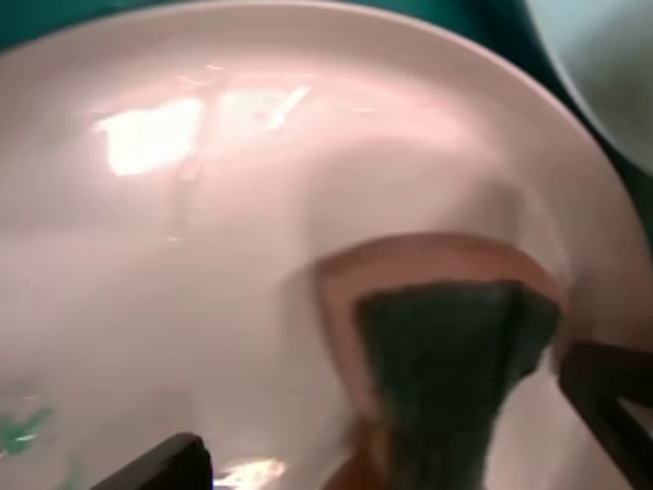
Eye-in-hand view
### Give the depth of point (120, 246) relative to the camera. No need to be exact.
Somewhere near 133 millimetres.

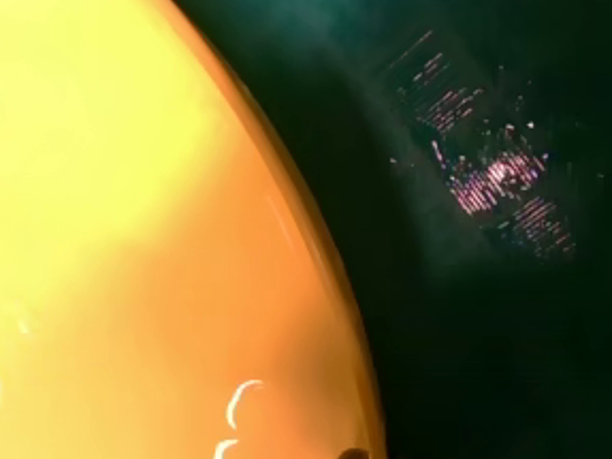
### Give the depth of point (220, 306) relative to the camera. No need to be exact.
Somewhere near 103 millimetres.

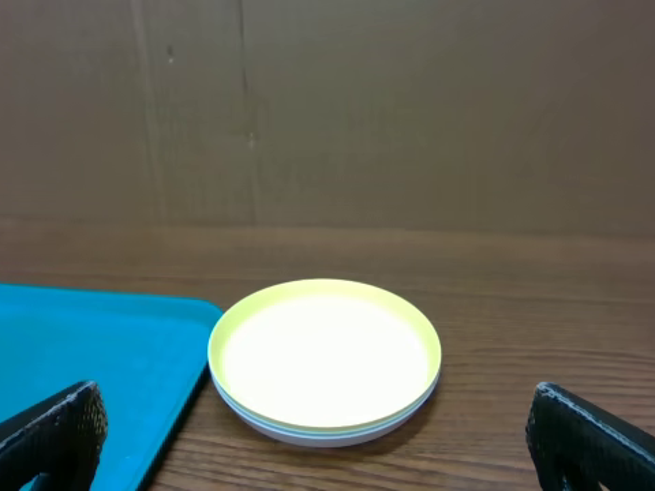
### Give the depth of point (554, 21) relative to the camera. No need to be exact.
Somewhere near 507 millimetres.

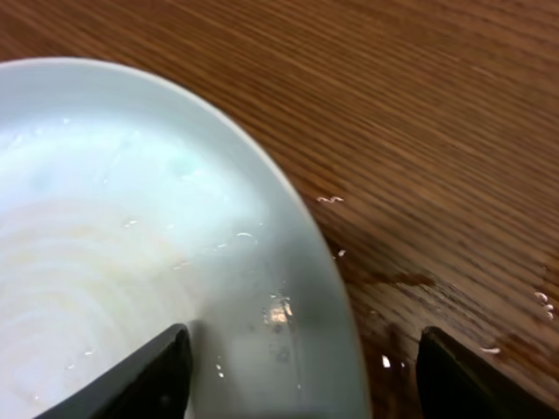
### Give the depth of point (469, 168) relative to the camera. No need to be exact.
Somewhere near 123 millimetres.

